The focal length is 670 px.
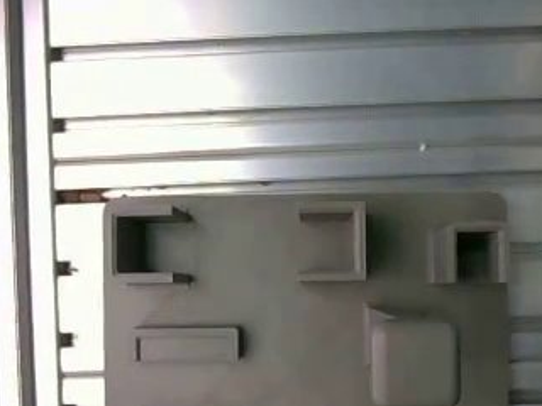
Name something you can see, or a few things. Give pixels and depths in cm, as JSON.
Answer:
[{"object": "fixture plate", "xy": [276, 286], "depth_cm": 35.9}]

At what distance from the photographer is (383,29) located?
1.235 ft

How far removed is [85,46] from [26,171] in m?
0.077

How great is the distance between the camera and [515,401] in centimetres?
34.8

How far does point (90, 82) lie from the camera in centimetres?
38.7

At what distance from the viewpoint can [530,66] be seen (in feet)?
1.207

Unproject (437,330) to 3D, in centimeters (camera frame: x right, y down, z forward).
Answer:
(5.5, 4.2, 21.7)

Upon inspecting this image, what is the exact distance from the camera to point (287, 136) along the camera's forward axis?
0.375 metres

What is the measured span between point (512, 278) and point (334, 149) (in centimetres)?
12.0

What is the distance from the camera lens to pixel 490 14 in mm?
372

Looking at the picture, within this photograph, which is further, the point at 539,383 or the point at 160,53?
the point at 160,53

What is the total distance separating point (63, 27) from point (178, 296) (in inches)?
6.46

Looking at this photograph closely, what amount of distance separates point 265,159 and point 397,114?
0.076m

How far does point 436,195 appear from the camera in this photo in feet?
1.184

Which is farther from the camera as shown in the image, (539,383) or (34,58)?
(34,58)

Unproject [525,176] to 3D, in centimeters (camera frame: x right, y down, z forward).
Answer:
(13.9, -1.4, 36.2)

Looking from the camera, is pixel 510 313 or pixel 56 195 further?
pixel 56 195

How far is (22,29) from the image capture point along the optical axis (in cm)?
39.6
